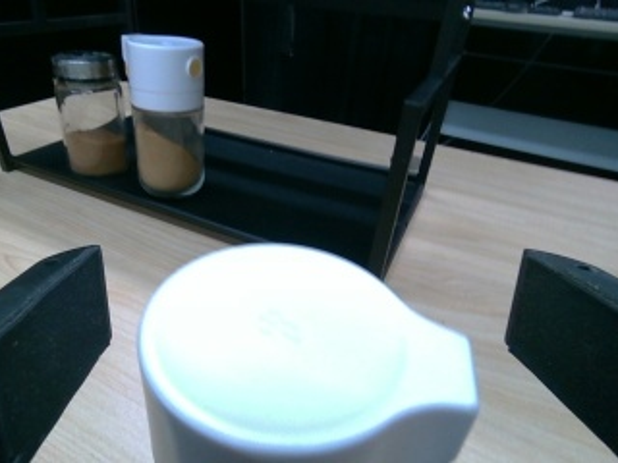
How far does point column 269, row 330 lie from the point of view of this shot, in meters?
Roughly 0.079 m.

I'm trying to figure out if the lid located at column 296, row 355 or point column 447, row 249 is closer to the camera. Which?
The lid located at column 296, row 355 is nearer.

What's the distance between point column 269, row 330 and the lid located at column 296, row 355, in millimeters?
It's about 8 mm.

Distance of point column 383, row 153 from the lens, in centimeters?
The depth is 51.7 cm.

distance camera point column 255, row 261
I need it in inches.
It's about 3.8 in away.

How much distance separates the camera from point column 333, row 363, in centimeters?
Approximately 7.4 cm.

